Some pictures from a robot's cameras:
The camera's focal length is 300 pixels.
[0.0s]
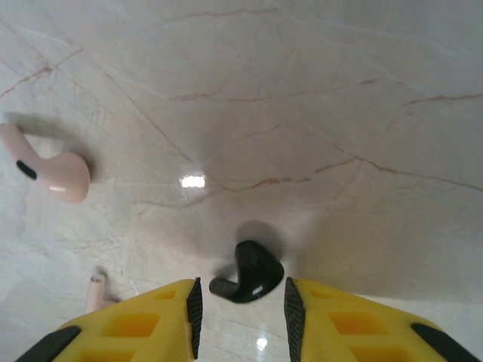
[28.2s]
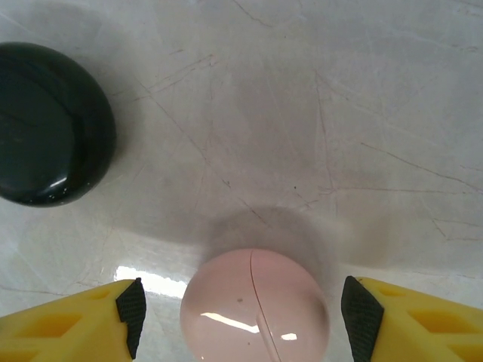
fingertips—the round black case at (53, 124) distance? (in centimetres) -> The separation between the fingertips and the round black case at (53, 124) measures 7cm.
